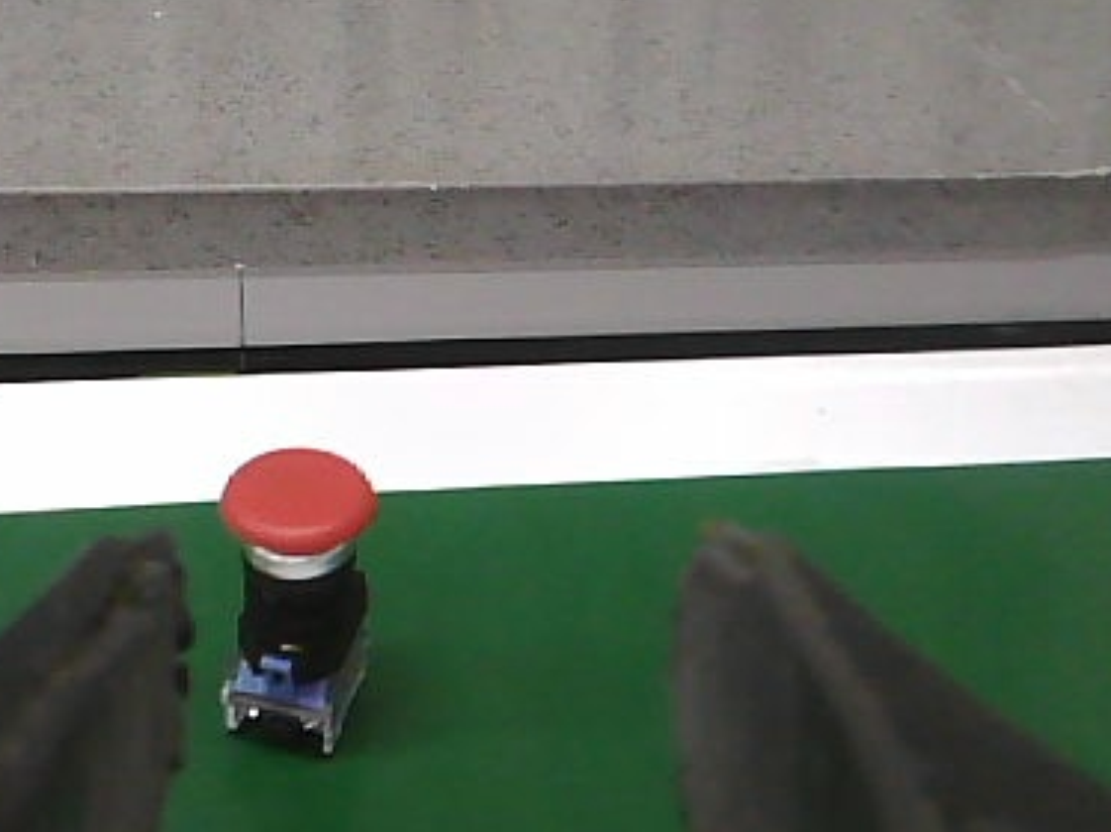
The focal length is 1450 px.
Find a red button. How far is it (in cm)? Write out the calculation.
Position in the image: (295, 500)
Edge pixels: (221, 502), (375, 502)
Span in pixels = 375 - 221 = 154 px
Real span: about 3.9 cm
Distance = focal length * real span / span in pixels = 1450 * 3.9 / 154 = 36.7 cm
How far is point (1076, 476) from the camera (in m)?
0.497
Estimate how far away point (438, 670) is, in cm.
41.2
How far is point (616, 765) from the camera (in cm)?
38.6
